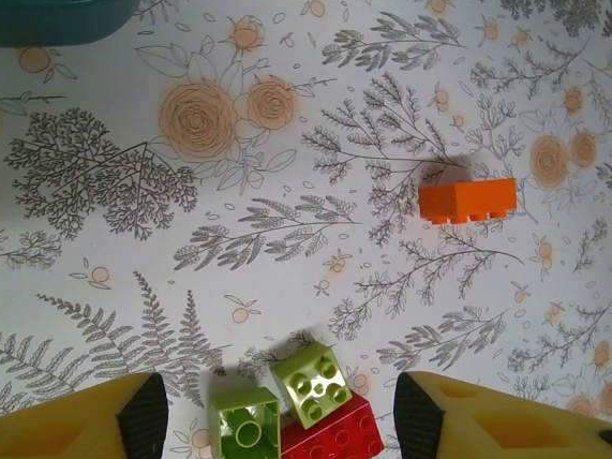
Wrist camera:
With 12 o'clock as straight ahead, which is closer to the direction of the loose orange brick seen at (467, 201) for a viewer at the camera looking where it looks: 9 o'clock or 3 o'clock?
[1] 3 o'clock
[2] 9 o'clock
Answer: 1
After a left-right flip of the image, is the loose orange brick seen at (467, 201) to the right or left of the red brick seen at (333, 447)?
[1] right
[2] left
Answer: 2
